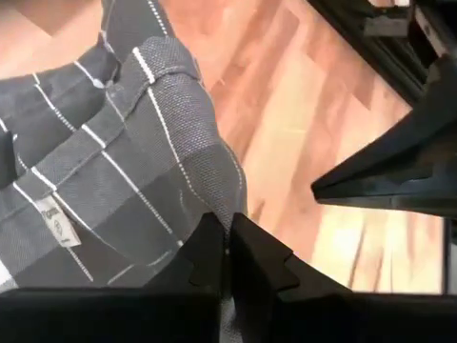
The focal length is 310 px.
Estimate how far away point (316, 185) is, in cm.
16.5
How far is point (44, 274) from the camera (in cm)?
15.5
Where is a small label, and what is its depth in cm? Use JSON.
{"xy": [58, 226], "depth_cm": 16.1}
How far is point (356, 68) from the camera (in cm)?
40.0
